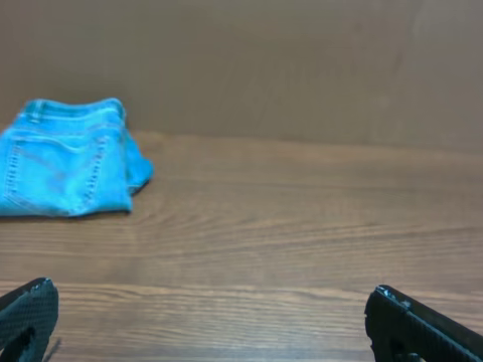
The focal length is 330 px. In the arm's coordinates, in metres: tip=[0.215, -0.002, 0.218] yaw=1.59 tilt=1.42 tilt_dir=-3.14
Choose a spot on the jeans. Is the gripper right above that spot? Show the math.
Jeans: pixel (62, 167)
Going straight down, the gripper lands: below the image
Gap right in the image ~ -0.198 m
Gap up in the image ~ 0.335 m
Image right, in the arm's axes = (cos(yaw), sin(yaw)) = (cos(1.59), sin(1.59)) = (-0.019, 1.000)
Image up, in the arm's axes = (-sin(yaw), cos(yaw)) = (-1.000, -0.019)
Move = gap right * image right + gap up * image up = -0.198 * (-0.019, 1.000) + 0.335 * (-1.000, -0.019) = (-0.331, -0.204) m
New position = tip + move = (0.215, -0.002) + (-0.331, -0.204) = (-0.116, -0.206) m
Length of the move = sqrt((-0.331)**2 + (-0.204)**2) = 0.389 m
Lined up (within 0.02 m)? 0.389 >= 0.02, so no
